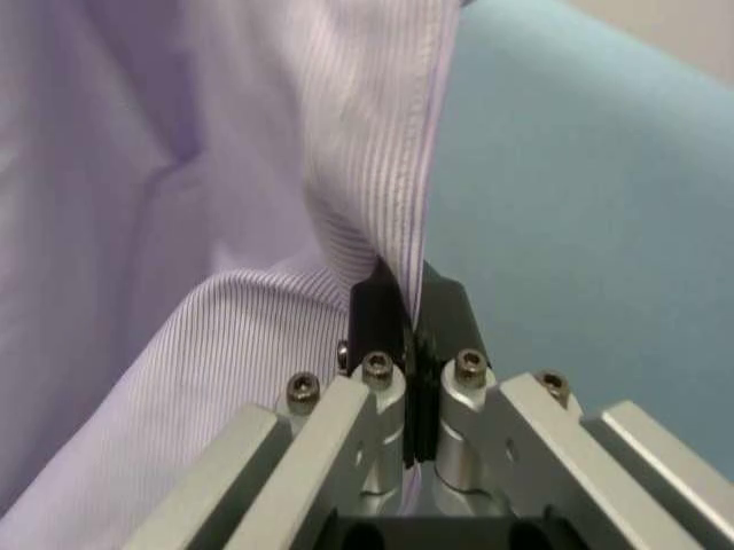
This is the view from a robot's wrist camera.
From where the picture was taken, pixel [512, 178] is about 39 cm away.
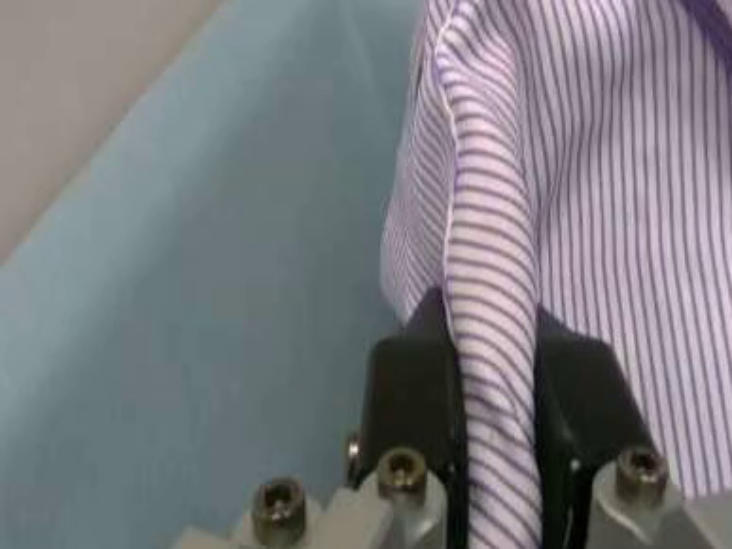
From where the picture was taken, pixel [216, 269] is about 59 cm away.
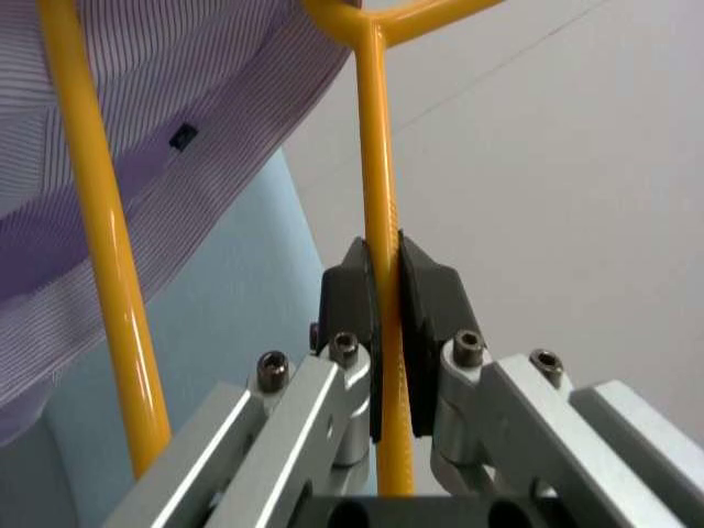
From where the picture was taken, pixel [606, 144] is about 62 cm away.
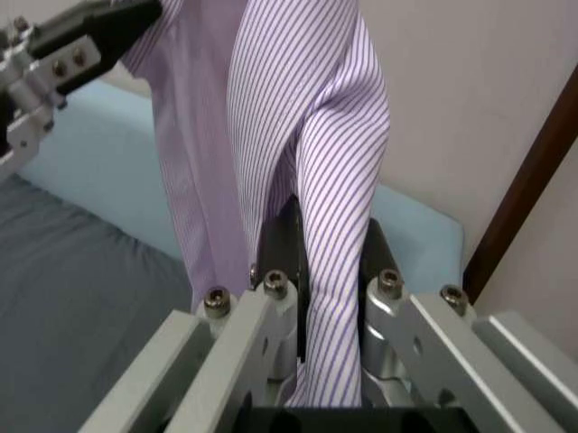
From where the picture was taken, pixel [93, 276] is about 92 cm away.
